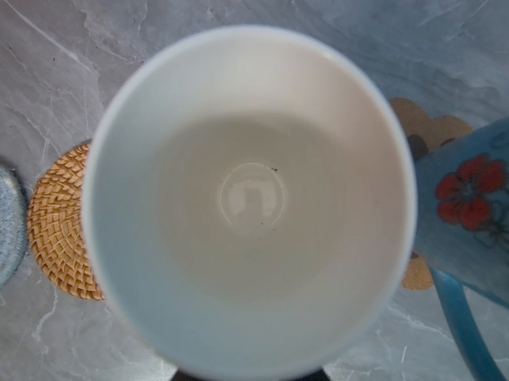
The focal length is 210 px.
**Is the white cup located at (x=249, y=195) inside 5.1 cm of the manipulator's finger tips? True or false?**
false

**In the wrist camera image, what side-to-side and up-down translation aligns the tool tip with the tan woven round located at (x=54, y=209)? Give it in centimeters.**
14.5 cm left and 0.1 cm up

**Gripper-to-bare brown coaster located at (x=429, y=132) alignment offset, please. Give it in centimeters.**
13.1 cm right and 4.9 cm up

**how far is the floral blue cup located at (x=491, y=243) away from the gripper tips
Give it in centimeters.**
around 8.8 cm

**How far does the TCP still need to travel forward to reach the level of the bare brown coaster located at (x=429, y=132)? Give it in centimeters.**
around 9.3 cm

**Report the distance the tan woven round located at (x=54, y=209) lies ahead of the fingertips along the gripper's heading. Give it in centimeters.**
around 7.3 cm

